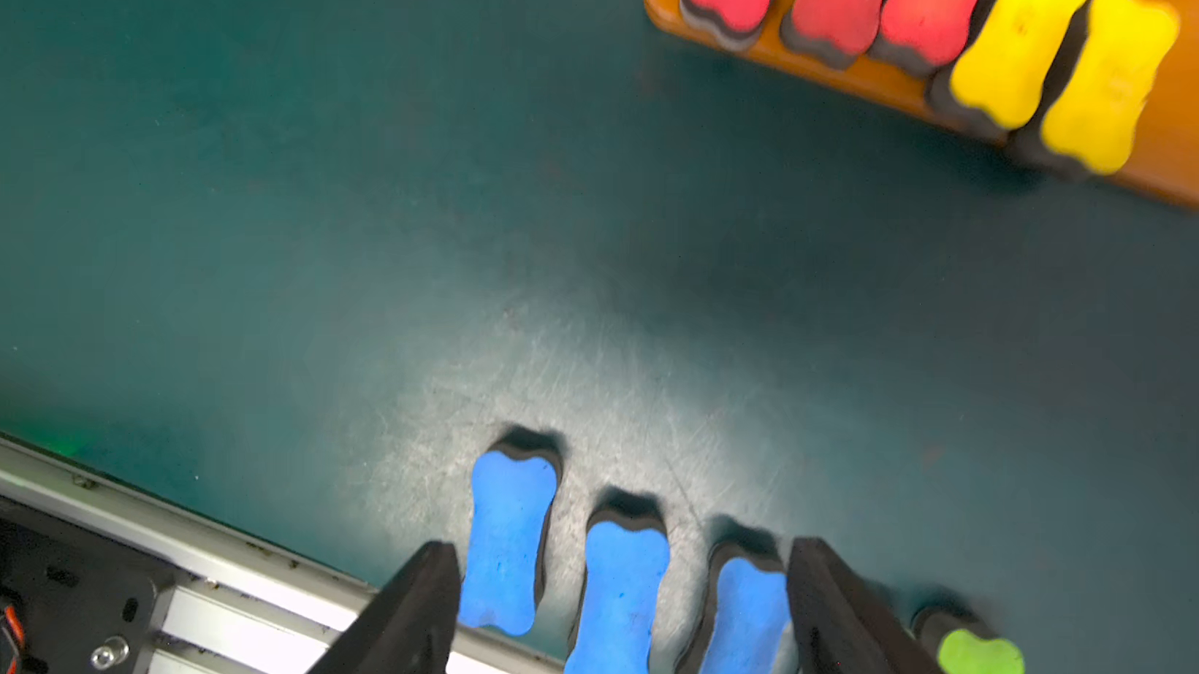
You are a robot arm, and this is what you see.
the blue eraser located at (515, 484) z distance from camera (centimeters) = 22
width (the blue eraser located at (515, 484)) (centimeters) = 3
